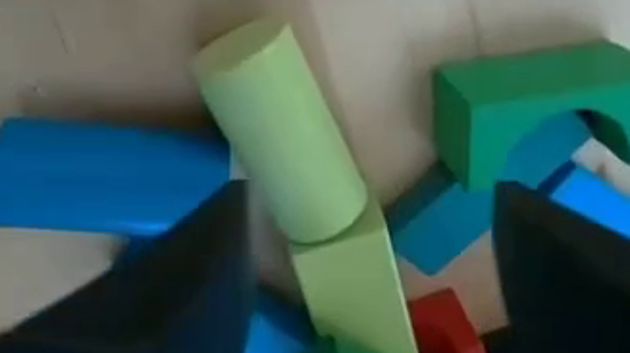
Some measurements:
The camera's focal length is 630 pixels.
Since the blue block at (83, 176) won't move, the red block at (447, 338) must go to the left in the image to meet it.
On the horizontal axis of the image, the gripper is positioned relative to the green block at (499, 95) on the left.
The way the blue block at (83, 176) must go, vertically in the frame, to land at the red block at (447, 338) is down.
